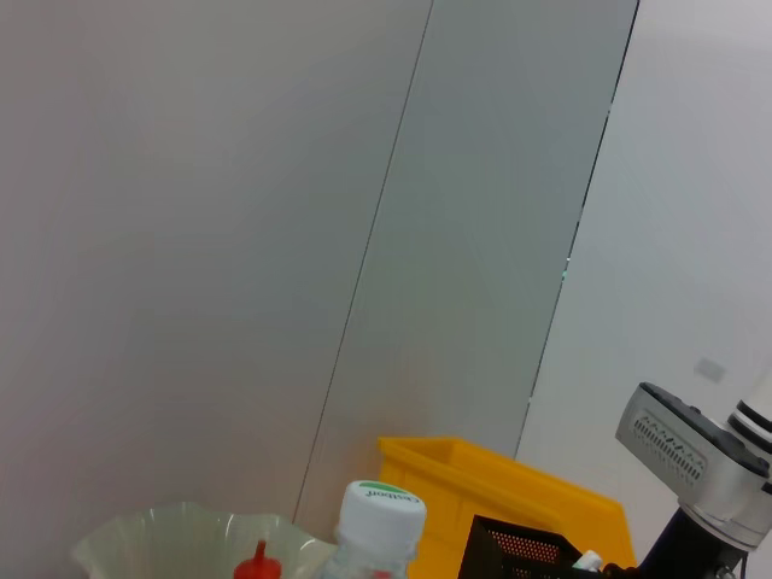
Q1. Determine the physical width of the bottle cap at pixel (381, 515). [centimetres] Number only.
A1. 3.0

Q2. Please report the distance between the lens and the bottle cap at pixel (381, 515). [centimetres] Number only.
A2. 26.7

